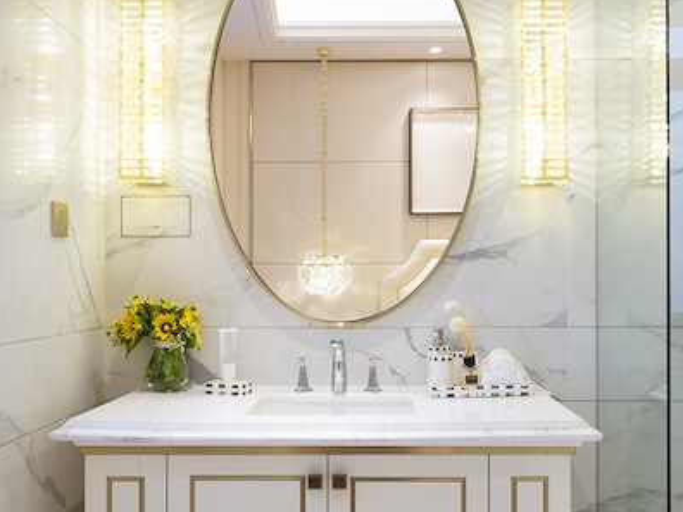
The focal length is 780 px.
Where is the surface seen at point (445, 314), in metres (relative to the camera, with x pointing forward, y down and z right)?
(2.36, 0.18, 0.32)

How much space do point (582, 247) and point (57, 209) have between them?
4.94 ft

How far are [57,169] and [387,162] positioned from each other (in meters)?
0.93

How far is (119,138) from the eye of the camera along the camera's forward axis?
2.39 meters

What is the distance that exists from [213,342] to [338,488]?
2.50ft

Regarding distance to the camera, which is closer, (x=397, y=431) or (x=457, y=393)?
(x=397, y=431)

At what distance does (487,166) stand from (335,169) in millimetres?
464

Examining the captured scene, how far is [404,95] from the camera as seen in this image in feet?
7.72

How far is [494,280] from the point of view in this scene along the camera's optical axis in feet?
7.75

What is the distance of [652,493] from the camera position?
6.13ft

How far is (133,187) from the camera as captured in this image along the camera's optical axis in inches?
95.0

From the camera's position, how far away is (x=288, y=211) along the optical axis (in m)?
2.37

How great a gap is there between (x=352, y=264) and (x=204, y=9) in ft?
2.95

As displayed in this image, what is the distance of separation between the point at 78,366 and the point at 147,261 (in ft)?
1.25

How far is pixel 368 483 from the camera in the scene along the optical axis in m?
1.81

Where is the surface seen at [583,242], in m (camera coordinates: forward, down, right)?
(2.35, -0.04, 0.74)

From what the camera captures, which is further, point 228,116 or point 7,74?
point 228,116

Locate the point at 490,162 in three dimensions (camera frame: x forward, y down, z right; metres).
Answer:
(2.37, -0.28, 0.46)

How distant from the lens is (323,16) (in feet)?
7.65

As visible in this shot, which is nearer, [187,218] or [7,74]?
[7,74]

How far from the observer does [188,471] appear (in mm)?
1814
